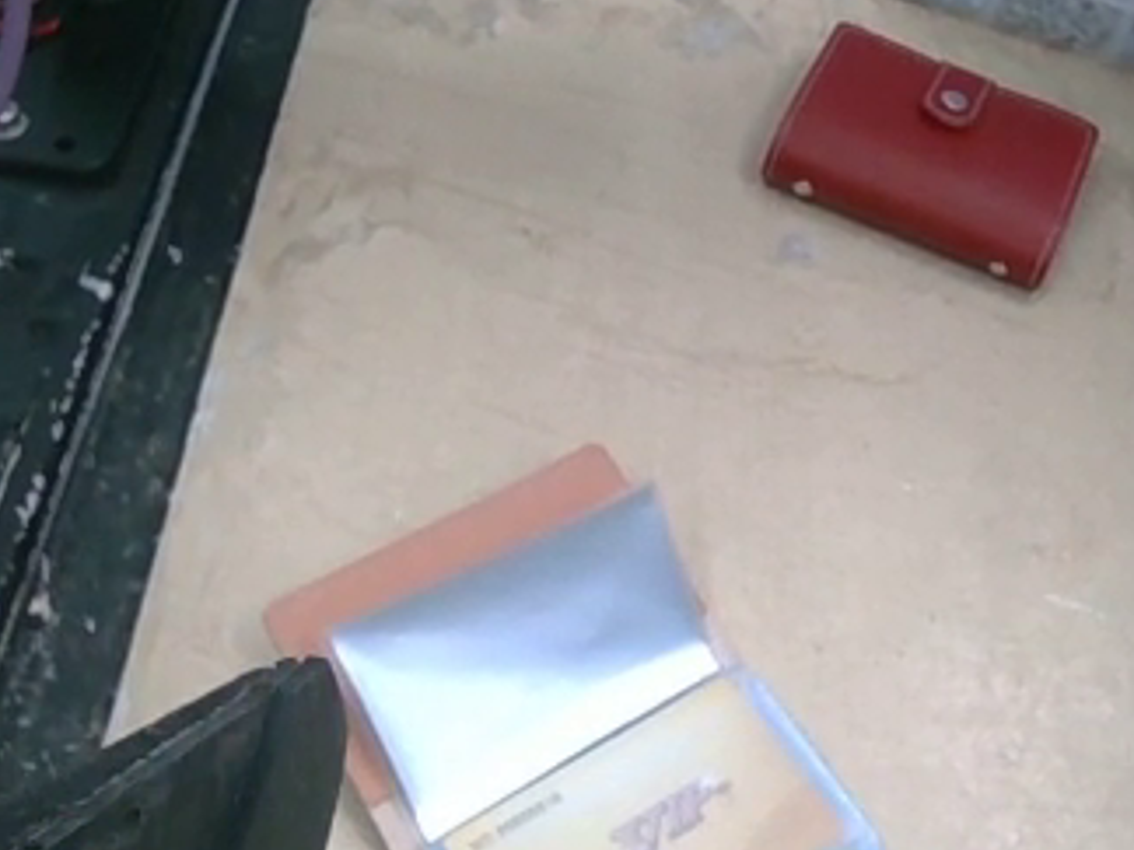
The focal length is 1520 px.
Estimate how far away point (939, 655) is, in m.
0.438
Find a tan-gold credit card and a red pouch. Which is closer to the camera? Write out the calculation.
Tan-gold credit card: pixel (684, 816), depth ≈ 37.8 cm
Red pouch: pixel (932, 152), depth ≈ 53.0 cm
Depths: 37.8 < 53.0
Answer: tan-gold credit card
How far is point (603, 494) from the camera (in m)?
0.425
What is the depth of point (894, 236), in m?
0.535
